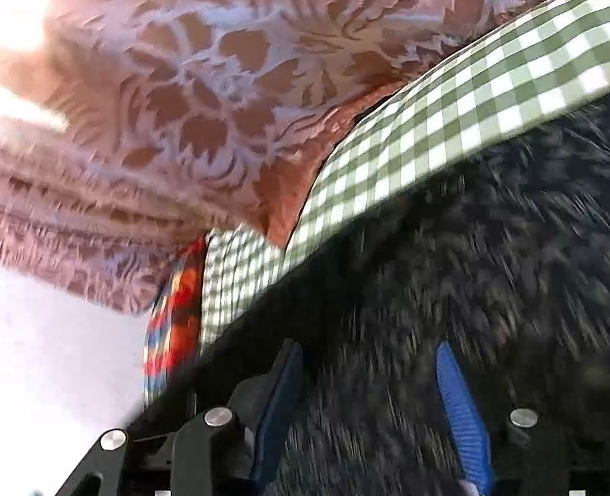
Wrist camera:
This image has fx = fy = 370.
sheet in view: yep
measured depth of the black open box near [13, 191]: not visible
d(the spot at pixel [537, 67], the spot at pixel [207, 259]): 62.3cm
